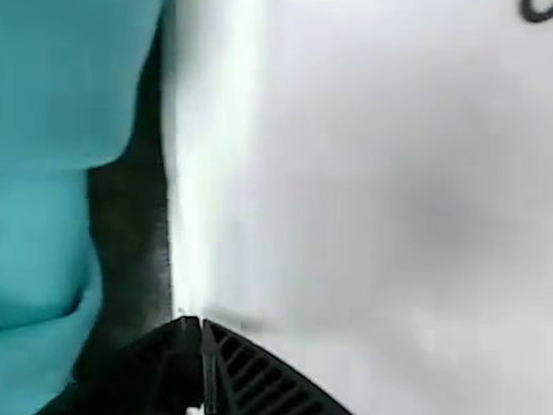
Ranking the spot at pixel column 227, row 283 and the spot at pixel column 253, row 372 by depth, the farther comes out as the spot at pixel column 227, row 283.
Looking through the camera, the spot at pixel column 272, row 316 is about 6 in away.
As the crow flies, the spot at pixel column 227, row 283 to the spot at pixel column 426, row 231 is 2 in.
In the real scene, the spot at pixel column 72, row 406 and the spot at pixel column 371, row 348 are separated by 3 in, point to point.
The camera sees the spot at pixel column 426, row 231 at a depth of 6 in.
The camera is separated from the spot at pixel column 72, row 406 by 4 in.
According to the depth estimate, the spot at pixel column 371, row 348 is 6 in from the camera.
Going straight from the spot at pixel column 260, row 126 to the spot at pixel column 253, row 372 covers 2 in.
